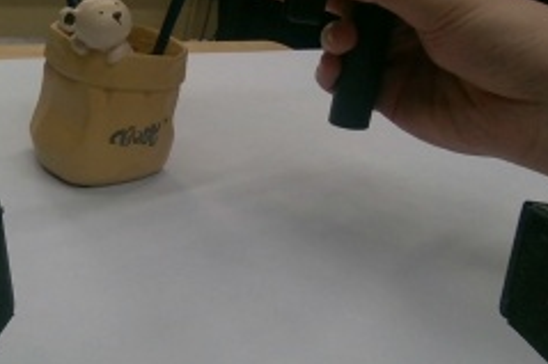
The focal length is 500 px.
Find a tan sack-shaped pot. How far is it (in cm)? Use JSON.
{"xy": [102, 129], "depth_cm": 26.4}
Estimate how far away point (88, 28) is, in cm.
23.2
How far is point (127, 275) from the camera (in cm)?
22.8
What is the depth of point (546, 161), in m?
0.242
